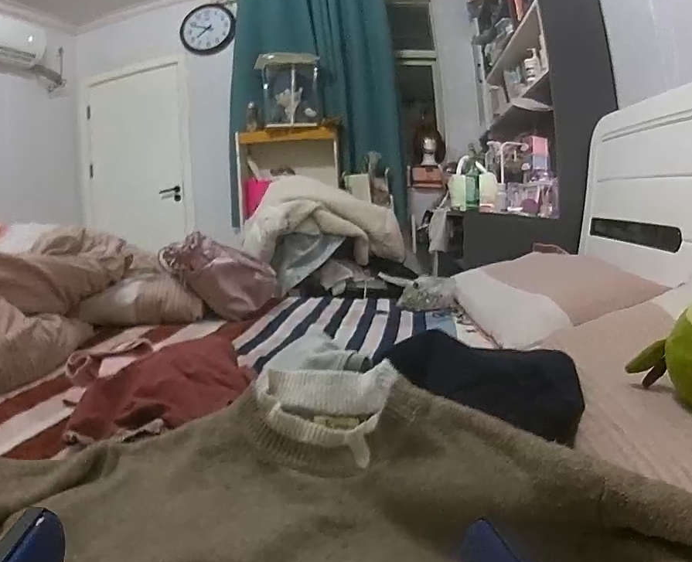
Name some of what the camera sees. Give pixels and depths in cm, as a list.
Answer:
- white collar (320,407): 44.3 cm
- dark navy garment (495,380): 47.9 cm
- maroon garment (161,386): 54.2 cm

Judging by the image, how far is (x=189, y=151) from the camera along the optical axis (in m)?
3.265

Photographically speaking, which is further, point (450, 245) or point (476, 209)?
point (450, 245)

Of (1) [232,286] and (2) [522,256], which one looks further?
(2) [522,256]

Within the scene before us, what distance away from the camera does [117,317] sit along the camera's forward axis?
1.076 metres

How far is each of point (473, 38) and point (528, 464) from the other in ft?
10.128

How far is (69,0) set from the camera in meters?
2.693

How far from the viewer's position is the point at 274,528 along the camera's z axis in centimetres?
34.8

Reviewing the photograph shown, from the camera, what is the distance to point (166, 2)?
308.6cm

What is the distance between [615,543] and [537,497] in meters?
0.070

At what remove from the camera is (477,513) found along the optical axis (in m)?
0.318

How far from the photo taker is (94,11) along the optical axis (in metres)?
3.000

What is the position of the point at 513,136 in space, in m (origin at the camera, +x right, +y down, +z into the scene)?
(0.962, -0.844, 2.508)

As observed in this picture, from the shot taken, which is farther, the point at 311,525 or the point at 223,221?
the point at 223,221

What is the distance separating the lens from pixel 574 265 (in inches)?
46.06

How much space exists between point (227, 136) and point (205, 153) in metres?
0.206

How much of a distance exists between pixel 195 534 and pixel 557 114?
5.332 ft

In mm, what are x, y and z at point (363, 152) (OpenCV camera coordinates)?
(134, -835, 3022)
